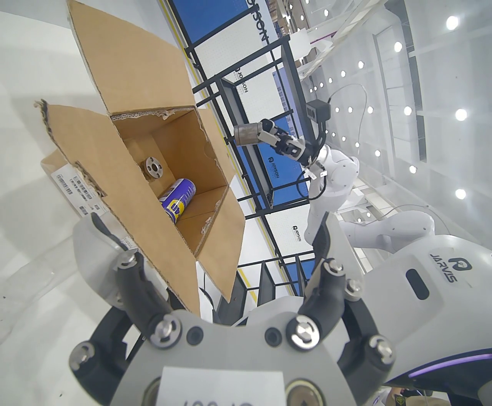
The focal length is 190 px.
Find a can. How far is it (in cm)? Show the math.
Pixel: (175, 200)
Opposite edges: (166, 191), (187, 205)
Span in the image = sqrt((187 - 166)^2 + (205 - 191)^2) = 25 px
Real span: about 6.0 cm
Distance = focal length * real span / span in the image = 190 * 6.0 / 25 = 45.6 cm
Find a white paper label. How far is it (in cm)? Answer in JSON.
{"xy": [79, 193], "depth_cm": 26.9}
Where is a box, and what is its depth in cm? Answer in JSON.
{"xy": [139, 75], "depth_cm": 26.5}
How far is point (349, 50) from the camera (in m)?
4.156
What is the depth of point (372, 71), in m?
3.852
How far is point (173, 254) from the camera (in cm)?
21.8
